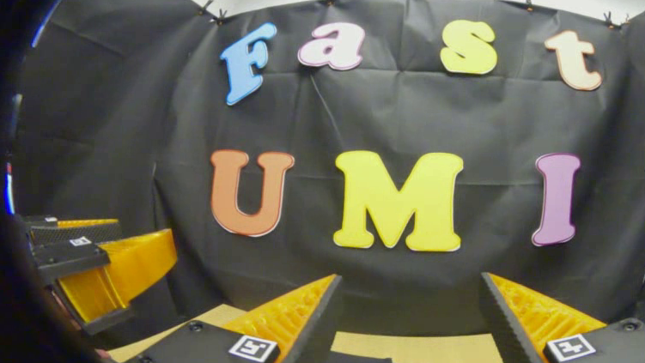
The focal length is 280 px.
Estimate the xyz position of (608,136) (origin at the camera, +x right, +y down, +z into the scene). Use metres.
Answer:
(0.884, -0.156, 0.504)

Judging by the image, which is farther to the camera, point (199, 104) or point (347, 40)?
point (199, 104)

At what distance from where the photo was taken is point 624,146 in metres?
0.473

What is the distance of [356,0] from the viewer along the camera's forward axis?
851 mm

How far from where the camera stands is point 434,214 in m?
0.670

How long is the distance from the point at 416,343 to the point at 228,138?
956 millimetres

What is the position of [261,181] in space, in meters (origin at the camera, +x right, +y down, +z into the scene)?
(-0.192, 0.002, 0.845)

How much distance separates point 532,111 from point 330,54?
0.692m

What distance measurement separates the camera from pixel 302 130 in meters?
0.824

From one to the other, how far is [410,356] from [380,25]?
1201 millimetres

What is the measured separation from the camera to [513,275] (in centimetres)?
58.9

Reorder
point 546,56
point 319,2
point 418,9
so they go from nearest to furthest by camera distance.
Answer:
point 546,56, point 418,9, point 319,2

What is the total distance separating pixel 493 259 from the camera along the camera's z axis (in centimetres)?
60.6

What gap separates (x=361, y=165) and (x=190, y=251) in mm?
734

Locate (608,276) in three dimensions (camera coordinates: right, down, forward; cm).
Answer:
(86.0, 39.1, 46.5)

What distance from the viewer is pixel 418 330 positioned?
684mm

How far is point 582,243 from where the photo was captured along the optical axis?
0.523 m

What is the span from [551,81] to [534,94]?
102 millimetres

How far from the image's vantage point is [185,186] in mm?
943

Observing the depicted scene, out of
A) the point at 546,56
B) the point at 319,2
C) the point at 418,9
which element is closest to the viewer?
the point at 546,56

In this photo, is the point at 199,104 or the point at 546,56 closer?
the point at 546,56

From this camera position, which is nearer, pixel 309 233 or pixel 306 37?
pixel 309 233

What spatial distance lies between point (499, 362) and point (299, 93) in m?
1.087
